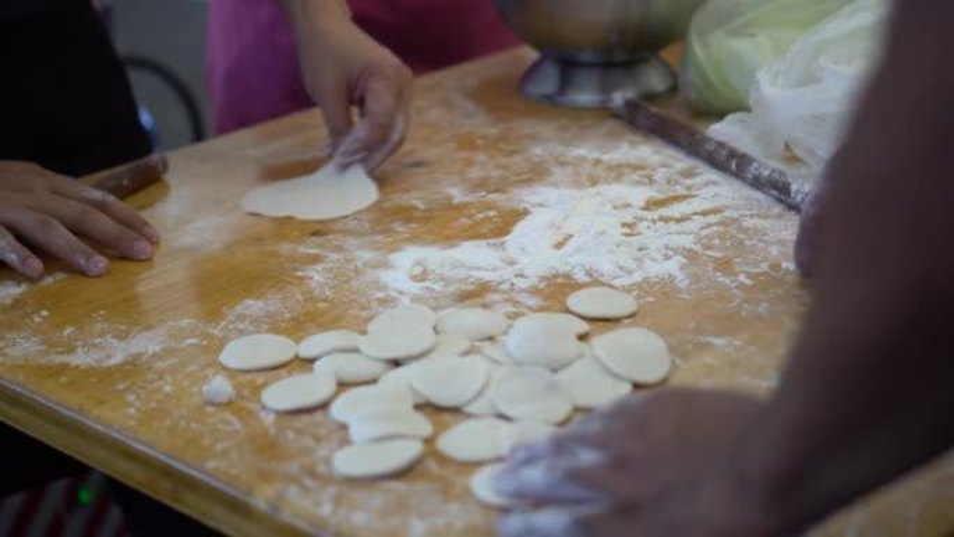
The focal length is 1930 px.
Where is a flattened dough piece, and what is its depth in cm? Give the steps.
Location: (314, 195)
Opposite edges: (241, 204), (377, 187)
Size in the image = sqrt((377 - 241)^2 + (204 - 187)^2) = 137 px
Actual size ≈ 12.4 cm
Depth = focal length * actual size / size in the image = 1930 * 12.4 / 137 = 174.7 cm
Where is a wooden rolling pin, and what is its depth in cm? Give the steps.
Location: (709, 149)
Opposite edges: (612, 99), (804, 200)
Size in the image = sqrt((804 - 612)^2 + (200 - 99)^2) = 217 px
Actual size ≈ 20.2 cm
Depth = focal length * actual size / size in the image = 1930 * 20.2 / 217 = 179.7 cm
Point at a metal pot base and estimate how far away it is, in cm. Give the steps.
Location: (594, 81)
Opposite edges: (520, 85), (675, 77)
Size in the image = sqrt((675 - 520)^2 + (85 - 77)^2) = 155 px
Actual size ≈ 16.1 cm
Depth = focal length * actual size / size in the image = 1930 * 16.1 / 155 = 200.5 cm
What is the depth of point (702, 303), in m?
1.52
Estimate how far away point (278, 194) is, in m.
1.76
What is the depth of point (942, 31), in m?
1.11
